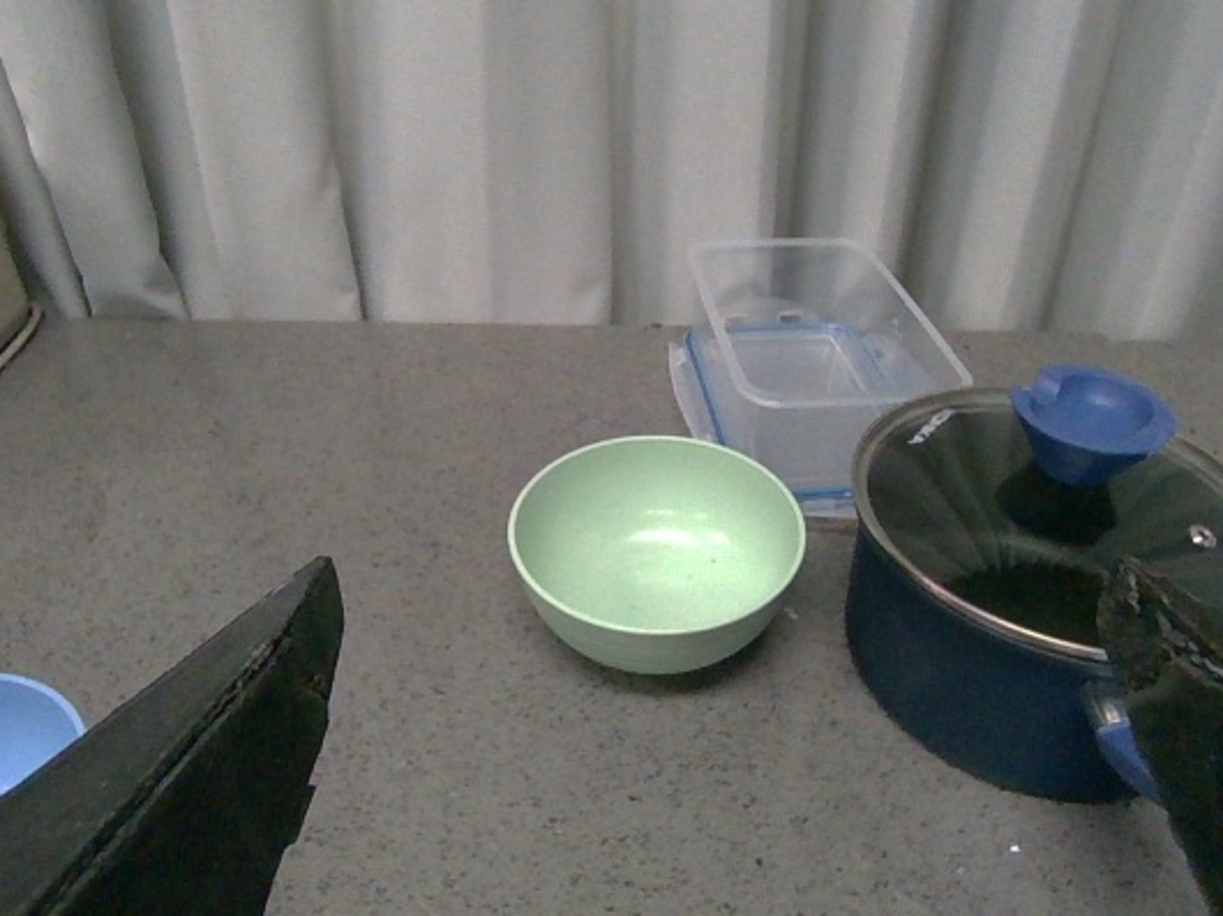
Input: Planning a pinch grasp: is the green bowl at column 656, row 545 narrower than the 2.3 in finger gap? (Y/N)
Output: N
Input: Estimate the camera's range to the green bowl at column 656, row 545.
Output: It's roughly 47.8 cm from the lens.
